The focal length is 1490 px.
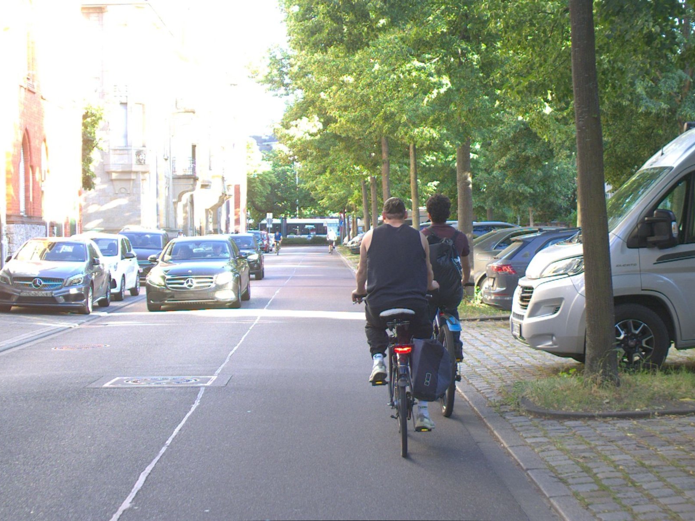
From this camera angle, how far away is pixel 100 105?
188 feet

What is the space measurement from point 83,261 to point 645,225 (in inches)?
647

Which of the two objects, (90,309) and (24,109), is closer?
(90,309)

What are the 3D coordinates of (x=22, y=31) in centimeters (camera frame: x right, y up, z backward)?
(-839, 586, -3846)

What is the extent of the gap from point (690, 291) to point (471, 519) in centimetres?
663

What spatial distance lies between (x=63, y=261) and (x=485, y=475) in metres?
20.2

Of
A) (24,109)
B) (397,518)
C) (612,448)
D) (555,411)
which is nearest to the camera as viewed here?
(397,518)

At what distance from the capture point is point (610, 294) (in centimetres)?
1208

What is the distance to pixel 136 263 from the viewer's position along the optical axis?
34.0 metres

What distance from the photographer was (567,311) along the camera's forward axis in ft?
46.6

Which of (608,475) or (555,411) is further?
(555,411)

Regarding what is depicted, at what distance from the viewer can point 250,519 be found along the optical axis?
7.76 meters

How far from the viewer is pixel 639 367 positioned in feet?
45.4

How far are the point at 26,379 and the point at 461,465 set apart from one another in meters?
6.67

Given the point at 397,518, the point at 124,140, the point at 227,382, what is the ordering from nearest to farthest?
the point at 397,518 → the point at 227,382 → the point at 124,140

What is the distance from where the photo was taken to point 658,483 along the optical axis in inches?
336

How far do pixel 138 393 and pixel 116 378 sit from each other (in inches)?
53.0

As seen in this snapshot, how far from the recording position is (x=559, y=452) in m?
9.91

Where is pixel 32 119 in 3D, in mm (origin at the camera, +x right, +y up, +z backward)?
(-8307, 3701, -39262)

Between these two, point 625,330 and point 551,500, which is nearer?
point 551,500

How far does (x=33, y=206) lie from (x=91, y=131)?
11.4 metres

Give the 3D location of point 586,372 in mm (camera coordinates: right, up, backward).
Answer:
(2317, -1075, -14418)

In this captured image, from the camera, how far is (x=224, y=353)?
58.2 feet
